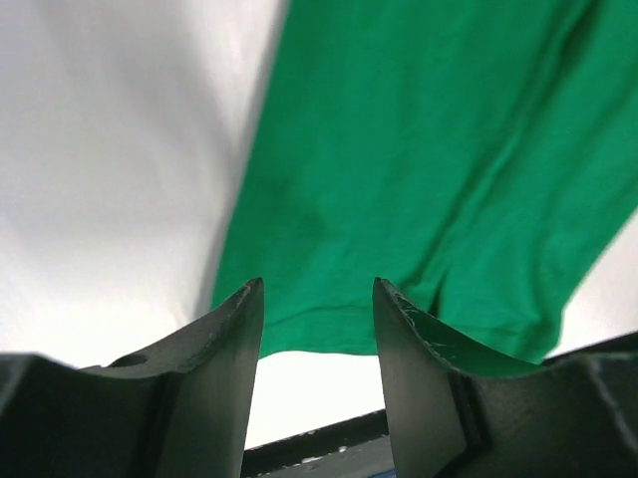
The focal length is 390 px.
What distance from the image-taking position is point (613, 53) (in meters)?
0.176

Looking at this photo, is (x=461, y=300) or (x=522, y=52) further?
(x=461, y=300)

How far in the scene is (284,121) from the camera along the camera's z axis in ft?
0.509

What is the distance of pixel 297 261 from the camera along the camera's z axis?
0.613 ft

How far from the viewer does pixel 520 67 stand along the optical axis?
0.556 ft

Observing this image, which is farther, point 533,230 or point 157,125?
point 533,230

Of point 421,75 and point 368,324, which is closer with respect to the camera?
point 421,75

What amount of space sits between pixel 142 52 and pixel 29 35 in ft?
0.107

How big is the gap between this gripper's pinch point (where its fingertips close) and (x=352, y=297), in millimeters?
68

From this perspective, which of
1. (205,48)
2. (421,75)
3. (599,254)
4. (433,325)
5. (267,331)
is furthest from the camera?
(599,254)

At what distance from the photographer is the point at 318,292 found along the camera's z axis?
0.664 feet

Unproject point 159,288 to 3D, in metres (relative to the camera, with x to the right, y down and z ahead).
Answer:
(-0.075, 0.022, 0.176)

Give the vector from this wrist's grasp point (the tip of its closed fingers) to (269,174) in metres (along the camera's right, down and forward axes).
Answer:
(-0.021, -0.046, 0.016)

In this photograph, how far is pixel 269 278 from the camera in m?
0.187

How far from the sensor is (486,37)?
6.16 inches

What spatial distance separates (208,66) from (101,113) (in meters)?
0.042

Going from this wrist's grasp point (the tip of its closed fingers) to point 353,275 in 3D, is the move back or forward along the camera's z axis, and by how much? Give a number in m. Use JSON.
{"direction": "forward", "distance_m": 0.055}

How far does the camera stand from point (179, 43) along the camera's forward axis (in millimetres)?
133

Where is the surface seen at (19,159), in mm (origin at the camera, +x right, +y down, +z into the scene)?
(-109, -29, 136)

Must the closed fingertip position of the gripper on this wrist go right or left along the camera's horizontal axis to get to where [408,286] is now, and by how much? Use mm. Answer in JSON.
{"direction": "right", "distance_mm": 49}

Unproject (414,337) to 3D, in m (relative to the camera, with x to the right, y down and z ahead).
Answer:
(0.021, 0.022, 0.089)

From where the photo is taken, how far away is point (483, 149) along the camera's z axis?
18.8 centimetres

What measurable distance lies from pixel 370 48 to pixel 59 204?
13.3cm

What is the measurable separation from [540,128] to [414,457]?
172mm

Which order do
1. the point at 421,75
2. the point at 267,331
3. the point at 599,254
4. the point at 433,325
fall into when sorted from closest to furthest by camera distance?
the point at 433,325
the point at 421,75
the point at 267,331
the point at 599,254

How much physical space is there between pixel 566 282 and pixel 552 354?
0.281 ft

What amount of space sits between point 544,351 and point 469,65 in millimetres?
216
